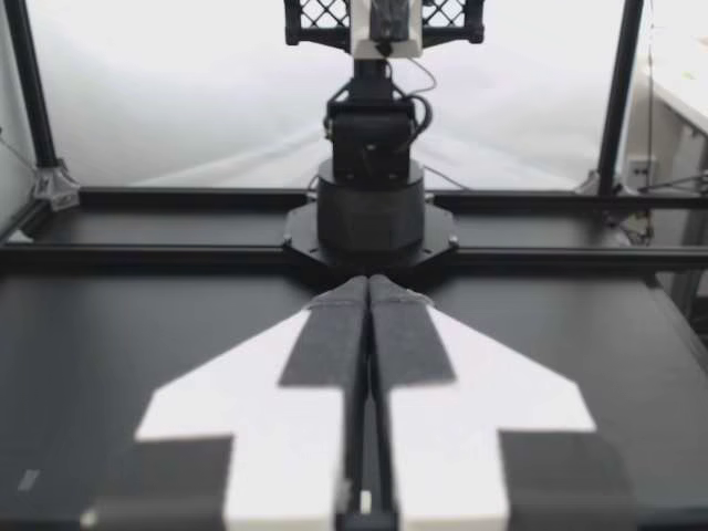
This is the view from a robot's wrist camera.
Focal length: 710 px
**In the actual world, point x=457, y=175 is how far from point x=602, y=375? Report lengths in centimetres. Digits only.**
50.4

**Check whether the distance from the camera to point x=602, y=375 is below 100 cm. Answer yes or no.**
Yes.

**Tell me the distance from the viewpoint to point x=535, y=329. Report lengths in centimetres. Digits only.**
68.3

